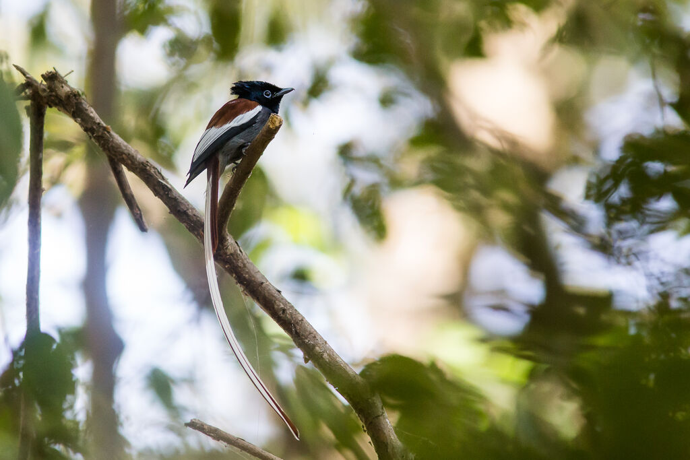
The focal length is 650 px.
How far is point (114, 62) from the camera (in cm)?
67.5
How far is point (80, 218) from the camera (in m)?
0.594
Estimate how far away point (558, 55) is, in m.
0.389
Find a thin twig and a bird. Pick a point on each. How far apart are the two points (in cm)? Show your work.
Thin twig: pixel (34, 215), depth ≈ 45.4 cm
Bird: pixel (214, 161), depth ≈ 48.8 cm
Offset in the image plane ≈ 12.6 cm
Depth offset = 48.8 - 45.4 = 3.4 cm
Total distance = √(offset in the image plane² + depth offset²) = √(12.6² + 3.4²) = 13.1 cm
